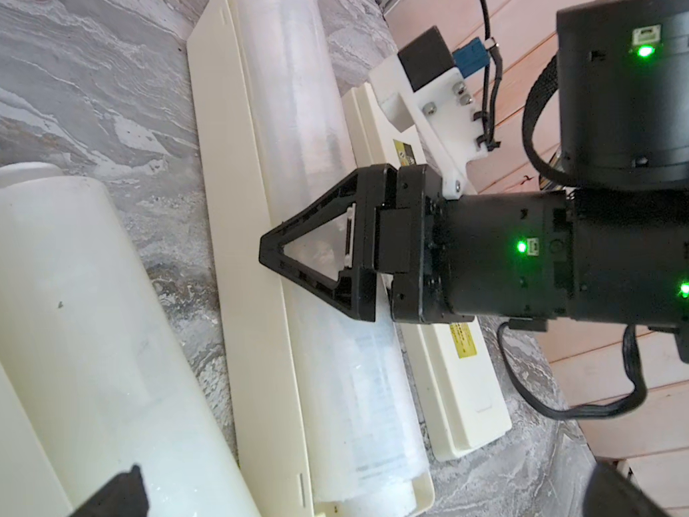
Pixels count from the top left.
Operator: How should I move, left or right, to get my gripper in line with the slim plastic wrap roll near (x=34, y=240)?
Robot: left
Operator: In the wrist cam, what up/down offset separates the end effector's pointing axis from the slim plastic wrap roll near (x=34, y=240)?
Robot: up: 1.0 cm
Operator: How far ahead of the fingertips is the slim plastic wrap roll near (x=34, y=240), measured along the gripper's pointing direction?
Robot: 8.6 cm
